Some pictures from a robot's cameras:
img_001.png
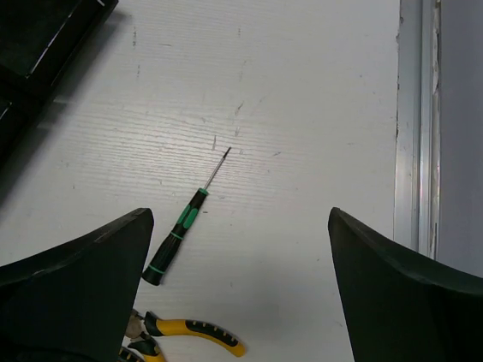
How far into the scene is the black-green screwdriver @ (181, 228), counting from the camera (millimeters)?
~317mm
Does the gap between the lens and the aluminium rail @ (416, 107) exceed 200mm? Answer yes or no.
yes
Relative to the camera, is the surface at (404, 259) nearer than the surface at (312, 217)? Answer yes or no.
yes
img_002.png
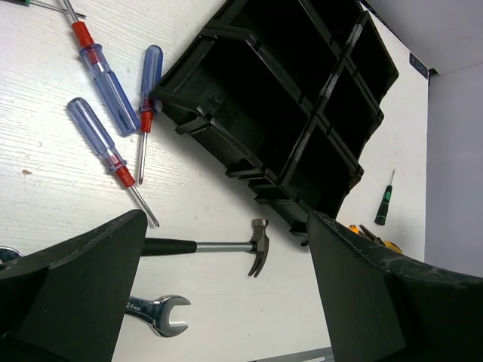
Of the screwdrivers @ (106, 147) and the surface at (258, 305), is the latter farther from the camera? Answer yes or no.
yes
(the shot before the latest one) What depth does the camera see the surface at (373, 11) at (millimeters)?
~356mm
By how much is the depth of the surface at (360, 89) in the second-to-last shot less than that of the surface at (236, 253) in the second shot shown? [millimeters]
65mm
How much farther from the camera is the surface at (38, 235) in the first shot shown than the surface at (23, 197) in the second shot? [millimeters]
44mm
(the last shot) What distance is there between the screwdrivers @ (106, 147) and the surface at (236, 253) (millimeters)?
~218mm
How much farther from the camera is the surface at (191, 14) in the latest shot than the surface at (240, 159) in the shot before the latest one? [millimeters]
54mm
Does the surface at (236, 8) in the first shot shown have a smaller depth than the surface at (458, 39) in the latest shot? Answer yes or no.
yes
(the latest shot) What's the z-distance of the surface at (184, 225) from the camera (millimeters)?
~370mm
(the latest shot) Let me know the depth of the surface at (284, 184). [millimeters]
~355mm
